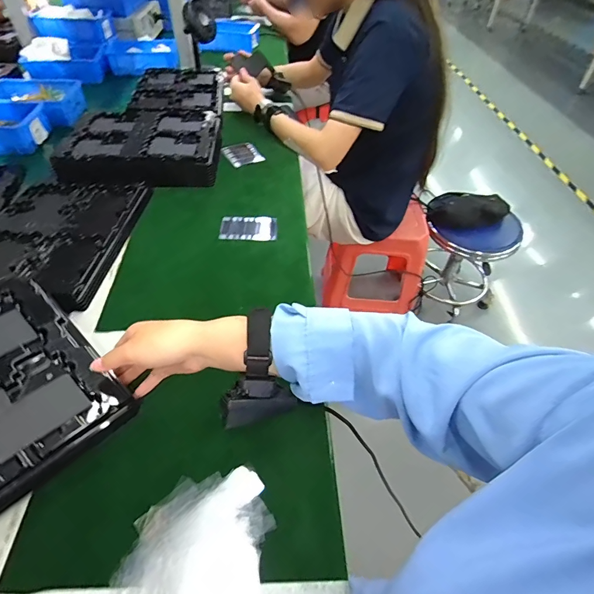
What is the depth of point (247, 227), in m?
0.656
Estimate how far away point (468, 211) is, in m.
1.222
